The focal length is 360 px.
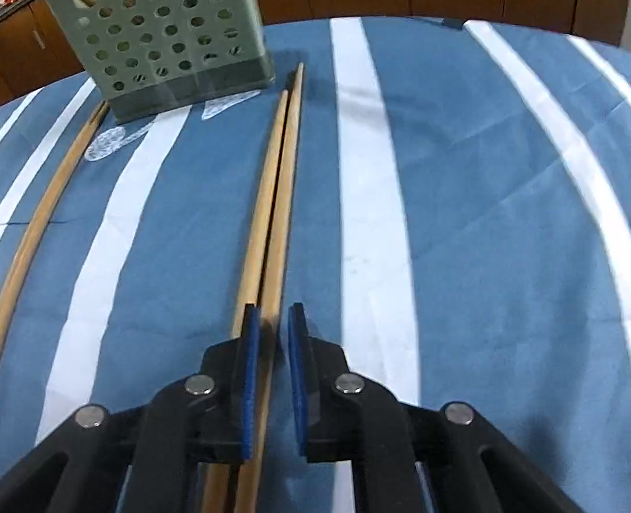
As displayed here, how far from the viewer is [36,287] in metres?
0.157

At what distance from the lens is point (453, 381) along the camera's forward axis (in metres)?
0.117

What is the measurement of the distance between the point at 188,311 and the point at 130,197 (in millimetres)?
88

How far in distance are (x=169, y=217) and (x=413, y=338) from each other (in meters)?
0.130

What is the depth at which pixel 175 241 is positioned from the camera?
16.3cm

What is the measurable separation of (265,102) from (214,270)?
0.415 feet

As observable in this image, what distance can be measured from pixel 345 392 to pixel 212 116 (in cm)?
20.4

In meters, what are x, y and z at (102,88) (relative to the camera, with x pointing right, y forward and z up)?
(-0.153, 0.206, 0.122)

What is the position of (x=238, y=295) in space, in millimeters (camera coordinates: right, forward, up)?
(-31, 143, -16)

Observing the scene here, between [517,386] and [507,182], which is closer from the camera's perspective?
[517,386]

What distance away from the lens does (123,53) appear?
18.6cm

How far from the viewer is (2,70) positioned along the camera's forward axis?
105.5cm

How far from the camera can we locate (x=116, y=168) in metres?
0.202

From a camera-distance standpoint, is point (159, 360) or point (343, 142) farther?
point (343, 142)

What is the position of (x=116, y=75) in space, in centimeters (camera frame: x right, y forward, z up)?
(-13.8, 19.9, 12.7)

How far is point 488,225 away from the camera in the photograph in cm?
14.9

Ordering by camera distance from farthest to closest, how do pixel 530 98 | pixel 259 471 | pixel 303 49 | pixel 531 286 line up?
pixel 303 49
pixel 530 98
pixel 531 286
pixel 259 471

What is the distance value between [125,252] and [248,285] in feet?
0.238

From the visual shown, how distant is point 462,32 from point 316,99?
0.175m

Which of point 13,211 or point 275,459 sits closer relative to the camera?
point 275,459

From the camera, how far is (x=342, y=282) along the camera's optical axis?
5.66 inches

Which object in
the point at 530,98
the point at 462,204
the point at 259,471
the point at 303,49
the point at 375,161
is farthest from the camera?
the point at 303,49

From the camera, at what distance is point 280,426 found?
115 millimetres
